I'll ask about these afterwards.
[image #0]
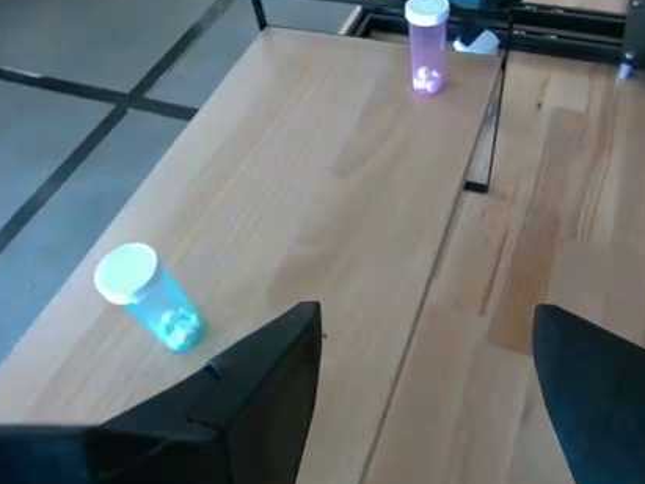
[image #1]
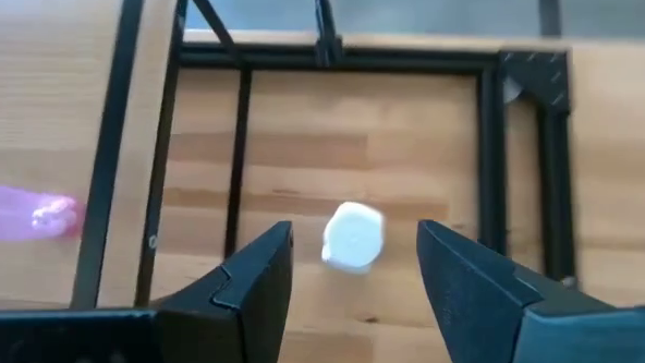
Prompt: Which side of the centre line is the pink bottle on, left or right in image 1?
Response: left

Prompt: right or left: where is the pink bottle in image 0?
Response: right

